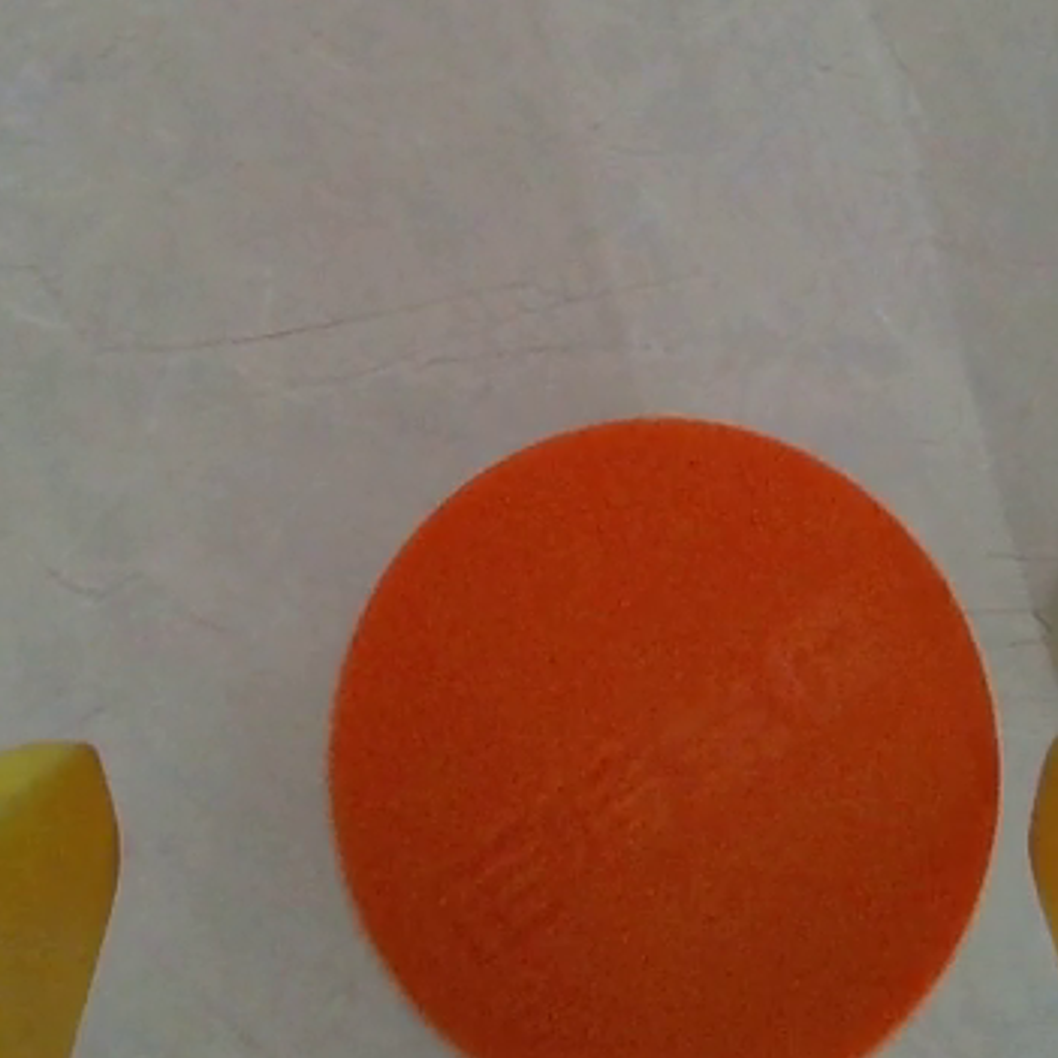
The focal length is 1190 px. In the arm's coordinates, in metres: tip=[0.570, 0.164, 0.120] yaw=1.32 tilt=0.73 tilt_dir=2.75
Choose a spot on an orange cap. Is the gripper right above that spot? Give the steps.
Orange cap: pixel (667, 743)
Spot straight below the gripper: (574, 803)
Offset right in the picture ≈ 0.006 m
Offset up in the picture ≈ 0.005 m
Picture right, in the arm's axes = (cos(yaw), sin(yaw)) = (cos(1.32), sin(1.32)) = (0.248, 0.969)
Picture up, in the arm's axes = (-sin(yaw), cos(yaw)) = (-0.969, 0.248)
Move = offset right · picture right + offset up · picture up = 0.006 · (0.248, 0.969) + 0.005 · (-0.969, 0.248) = (-0.003, 0.007) m
New position = tip + move = (0.570, 0.164) + (-0.003, 0.007) = (0.567, 0.171) m
Length of the move = √((-0.003)² + 0.007²) = 0.008 m
Lined up (within 0.02 m)? 0.008 < 0.02, so yes
